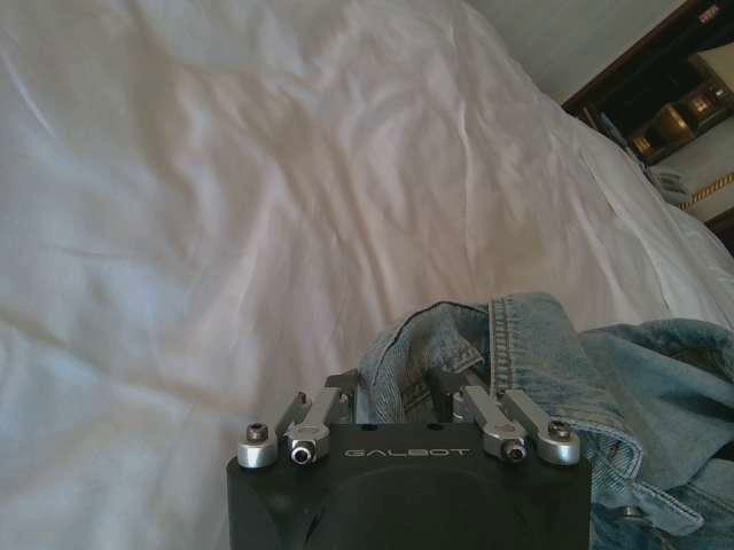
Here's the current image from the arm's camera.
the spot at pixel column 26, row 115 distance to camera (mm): 210
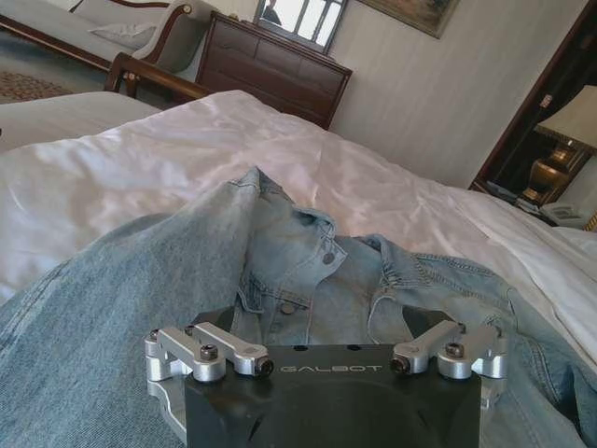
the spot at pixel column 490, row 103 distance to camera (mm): 3383
